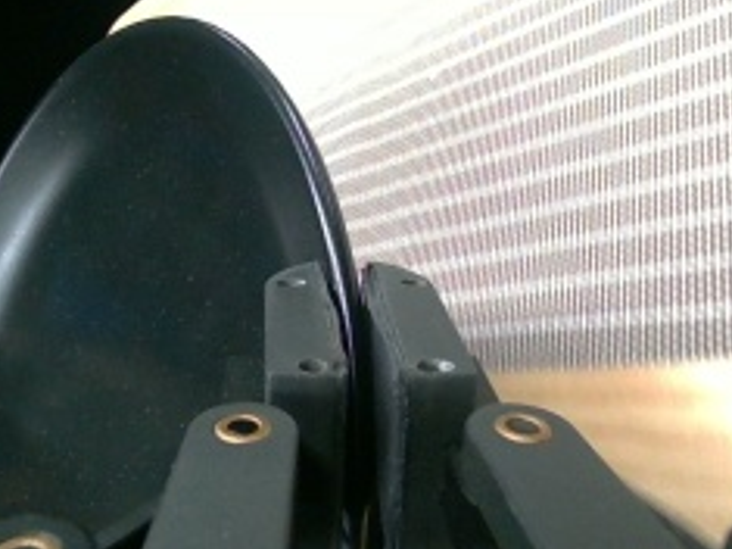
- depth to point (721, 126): 193 millimetres
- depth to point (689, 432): 170 millimetres
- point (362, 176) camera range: 292 millimetres
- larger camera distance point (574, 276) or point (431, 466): point (574, 276)
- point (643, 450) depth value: 175 millimetres
